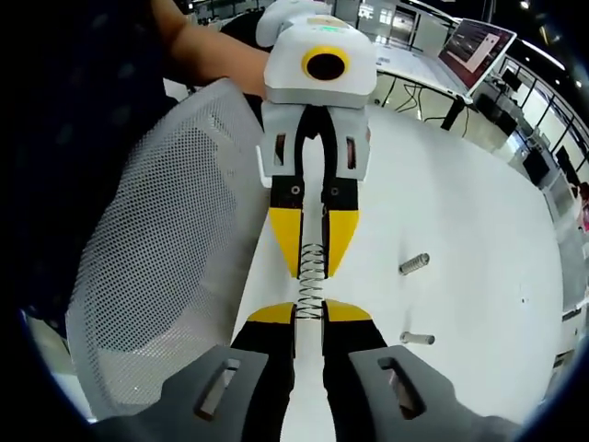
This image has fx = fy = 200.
Input: Which of point x=434, y=152 or point x=216, y=230 is the shorter distance from the camera?
Output: It's point x=216, y=230.
Input: Which of point x=246, y=142 or point x=295, y=253 is the shorter distance from the camera?
Output: It's point x=295, y=253.
Input: Which of point x=185, y=82 or point x=386, y=114 is the shorter distance from the camera?
Output: It's point x=185, y=82.
Input: distance point x=386, y=114 and point x=181, y=282
Output: Around 55.1 cm.
